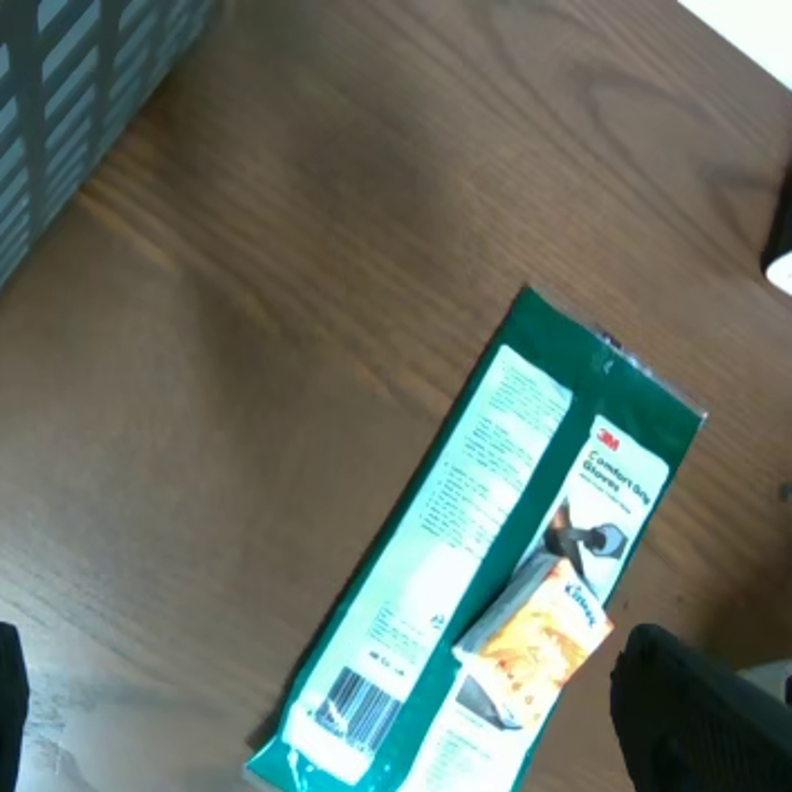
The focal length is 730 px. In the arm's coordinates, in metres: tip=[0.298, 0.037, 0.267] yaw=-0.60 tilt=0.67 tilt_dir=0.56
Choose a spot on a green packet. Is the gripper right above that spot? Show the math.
Green packet: pixel (566, 436)
Where the gripper would land: (151, 552)
Gap right in the picture: about 0.227 m
Gap up in the picture: about 0.065 m
Picture right, in the arm's axes = (cos(yaw), sin(yaw)) = (cos(-0.60), sin(-0.60)) = (0.825, -0.565)
Picture up, in the arm's axes = (-sin(yaw), cos(yaw)) = (0.565, 0.825)
Move = gap right * picture right + gap up * picture up = 0.227 * (0.825, -0.565) + 0.065 * (0.565, 0.825) = (0.224, -0.075) m
New position = tip + move = (0.298, 0.037) + (0.224, -0.075) = (0.522, -0.038) m
Length of the move = sqrt(0.224^2 + (-0.075)^2) = 0.236 m
Lined up (within 0.02 m)? 0.236 >= 0.02, so no
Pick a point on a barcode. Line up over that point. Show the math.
Barcode: pixel (355, 714)
Where the gripper would land: (151, 552)
Gap right in the picture: about 0.101 m
Gap up in the picture: about -0.079 m
Picture right, in the arm's axes = (cos(yaw), sin(yaw)) = (cos(-0.60), sin(-0.60)) = (0.825, -0.565)
Picture up, in the arm's axes = (-sin(yaw), cos(yaw)) = (0.565, 0.825)
Move = gap right * picture right + gap up * picture up = 0.101 * (0.825, -0.565) + (-0.079) * (0.565, 0.825) = (0.039, -0.122) m
New position = tip + move = (0.298, 0.037) + (0.039, -0.122) = (0.337, -0.085) m
Length of the move = sqrt(0.039^2 + (-0.122)^2) = 0.128 m
Lined up before the move (within 0.02 m)? 0.128 >= 0.02, so no
